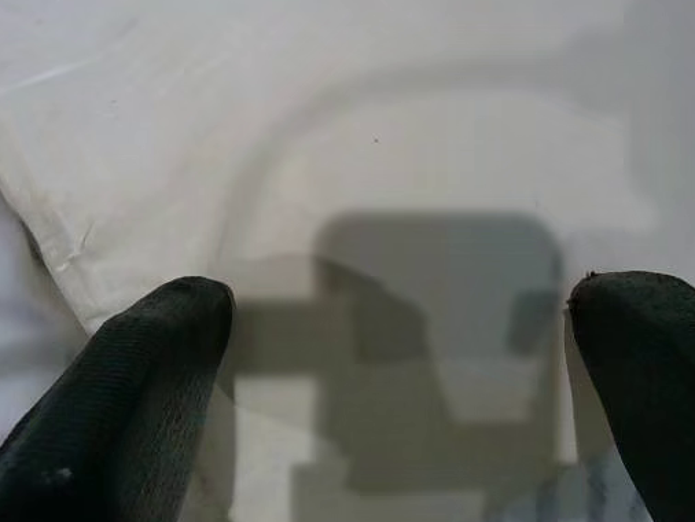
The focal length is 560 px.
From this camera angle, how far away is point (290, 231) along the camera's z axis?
0.356 feet

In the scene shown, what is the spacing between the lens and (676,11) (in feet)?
0.352

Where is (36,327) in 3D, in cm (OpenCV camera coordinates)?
(-6.1, 1.3, 11.0)

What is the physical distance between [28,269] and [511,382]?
97 millimetres

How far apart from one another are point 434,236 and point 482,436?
1.56 inches

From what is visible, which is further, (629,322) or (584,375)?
(584,375)

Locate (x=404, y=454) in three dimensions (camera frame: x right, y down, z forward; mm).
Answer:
(11, 37, 107)

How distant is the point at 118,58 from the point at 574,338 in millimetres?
103

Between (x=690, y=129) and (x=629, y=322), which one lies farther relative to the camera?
(x=690, y=129)

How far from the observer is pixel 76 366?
2.78 inches

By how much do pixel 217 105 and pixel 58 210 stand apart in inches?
1.46

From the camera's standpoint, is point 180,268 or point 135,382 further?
point 180,268

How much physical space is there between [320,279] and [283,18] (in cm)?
5.2

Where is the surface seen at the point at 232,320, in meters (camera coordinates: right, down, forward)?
(-0.022, 0.011, 0.107)

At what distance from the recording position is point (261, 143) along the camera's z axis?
0.109 meters

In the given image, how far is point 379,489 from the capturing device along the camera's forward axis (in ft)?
0.351

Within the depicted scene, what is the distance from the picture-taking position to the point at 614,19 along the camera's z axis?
10.8 cm

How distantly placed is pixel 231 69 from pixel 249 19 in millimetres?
10

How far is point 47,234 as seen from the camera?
0.109 metres

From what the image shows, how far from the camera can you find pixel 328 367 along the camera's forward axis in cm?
10.8

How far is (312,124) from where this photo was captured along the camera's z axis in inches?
4.28
